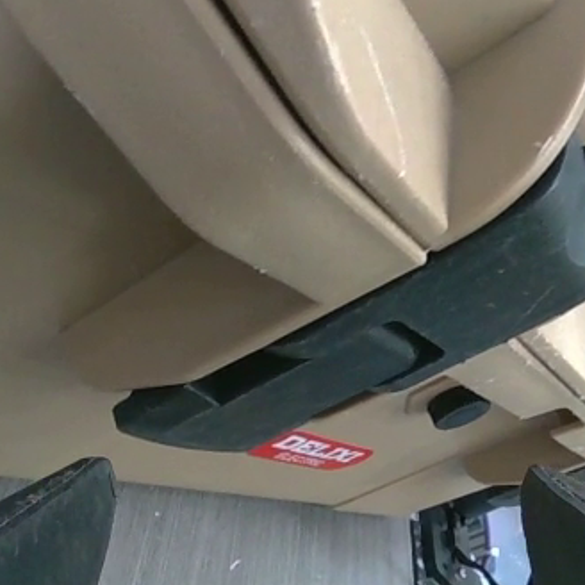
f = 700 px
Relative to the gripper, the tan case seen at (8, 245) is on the left.
